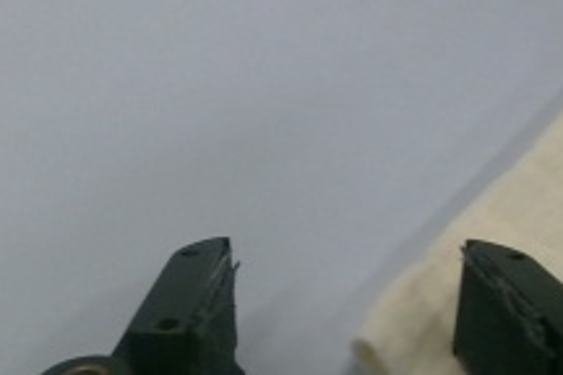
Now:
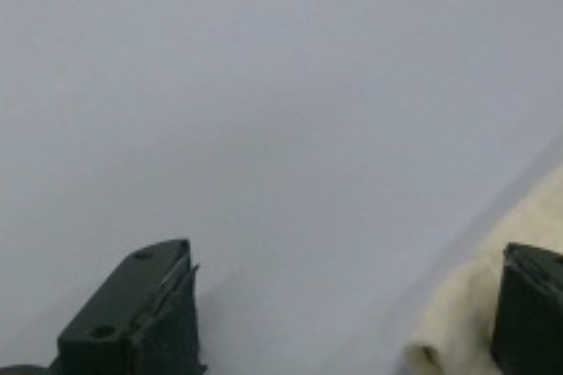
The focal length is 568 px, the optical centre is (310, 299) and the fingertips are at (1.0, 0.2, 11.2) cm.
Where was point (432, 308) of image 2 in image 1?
[376, 306]
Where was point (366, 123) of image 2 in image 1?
[345, 128]
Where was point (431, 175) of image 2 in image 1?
[405, 177]
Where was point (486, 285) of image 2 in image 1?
[434, 282]
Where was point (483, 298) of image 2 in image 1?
[430, 294]
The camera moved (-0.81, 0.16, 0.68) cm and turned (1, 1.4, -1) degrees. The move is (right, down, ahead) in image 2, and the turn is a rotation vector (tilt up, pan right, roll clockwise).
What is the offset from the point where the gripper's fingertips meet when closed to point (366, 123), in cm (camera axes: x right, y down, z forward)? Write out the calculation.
Same point in image 1: (345, 128)
Lens distortion: small
Without the rotation = (345, 128) rotated by (-1, -1.4, 1) degrees = (334, 139)
Parallax in x = 334 − 366 = -32 px
Pixels from centre = 334 − 310 = 24 px
Depth = (focal length × move right − pixels from centre × move ahead) / parallax = (568 × (-0.81) − 24 × 0.68) / (-32) = (-460.08 − 16.32) / (-32) = -476.4 / (-32) = 14.9 cm
Right of the camera = (x − centre x) × depth / focal length = (366 − 310) × 14.9 / 568 = 1.5 cm
Down from the camera = (y − centre y) × depth / focal length = (123 − 299) × 14.9 / 568 = -4.6 cm
Offset = (right, down, depth) − fingertips = (1.5, -4.6, 14.9) − (1.0, 0.2, 11.2) = (0.5, -4.8, 3.7) cm
If I closed now, would that point be between the fingertips? no
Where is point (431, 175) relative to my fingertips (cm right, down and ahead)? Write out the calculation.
Same point in image 1: (405, 177)
Lens distortion: small
Without the rotation = (405, 177) rotated by (-1, -1.4, 1) degrees = (392, 189)
Parallax in x = 392 − 431 = -39 px
Pixels from centre = 392 − 310 = 82 px
Depth = (focal length × move right − pixels from centre × move ahead) / parallax = (568 × (-0.81) − 82 × 0.68) / (-39) = (-460.08 − 55.76) / (-39) = -515.84 / (-39) = 13.2 cm
Right of the camera = (x − centre x) × depth / focal length = (431 − 310) × 13.2 / 568 = 2.8 cm
Down from the camera = (y − centre y) × depth / focal length = (175 − 299) × 13.2 / 568 = -2.9 cm
Offset = (right, down, depth) − fingertips = (2.8, -2.9, 13.2) − (1.0, 0.2, 11.2) = (1.8, -3.1, 2.0) cm
If I closed now, would that point be between the fingertips? no
